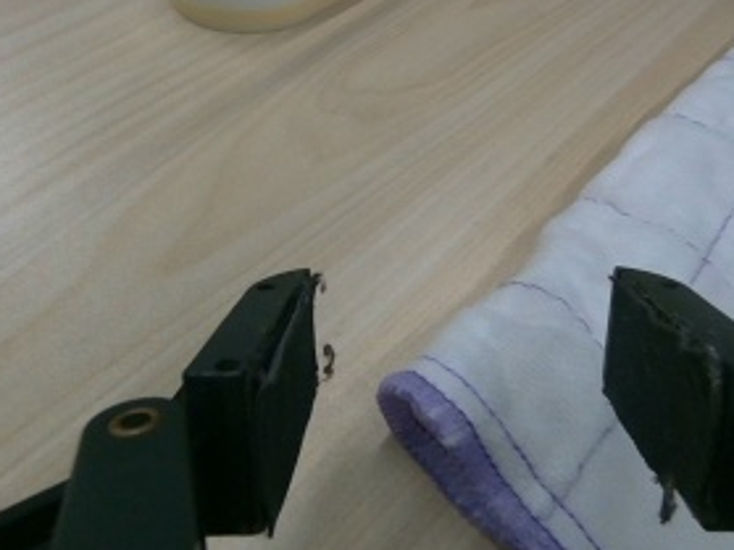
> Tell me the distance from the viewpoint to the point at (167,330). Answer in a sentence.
Seen from the camera, the point at (167,330) lies at a depth of 149 mm.
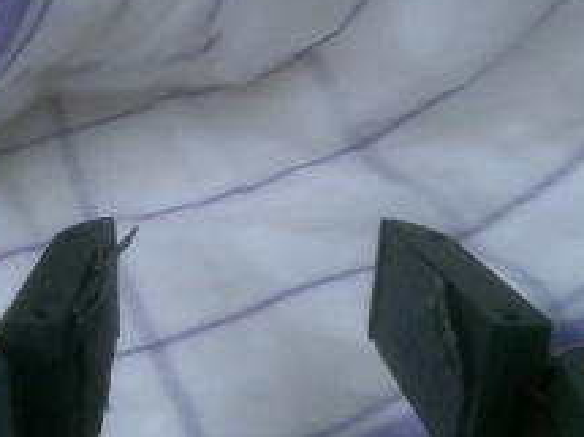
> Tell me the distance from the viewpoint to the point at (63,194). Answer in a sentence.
Seen from the camera, the point at (63,194) lies at a depth of 185 mm.
